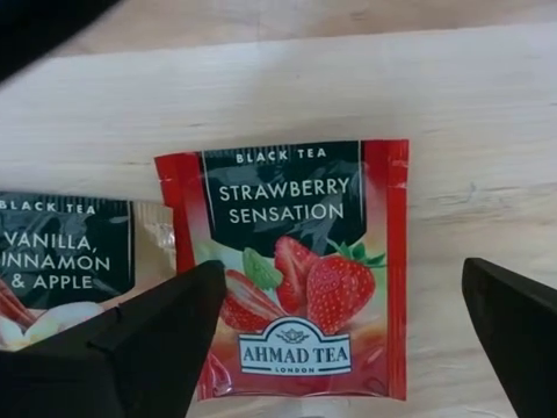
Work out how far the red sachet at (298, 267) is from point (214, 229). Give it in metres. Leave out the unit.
0.025

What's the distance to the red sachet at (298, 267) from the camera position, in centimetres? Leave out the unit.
10.4

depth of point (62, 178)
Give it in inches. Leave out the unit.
4.1

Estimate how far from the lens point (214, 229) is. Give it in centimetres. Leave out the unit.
10.4

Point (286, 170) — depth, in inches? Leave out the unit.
3.9

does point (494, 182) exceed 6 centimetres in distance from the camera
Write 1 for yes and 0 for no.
1

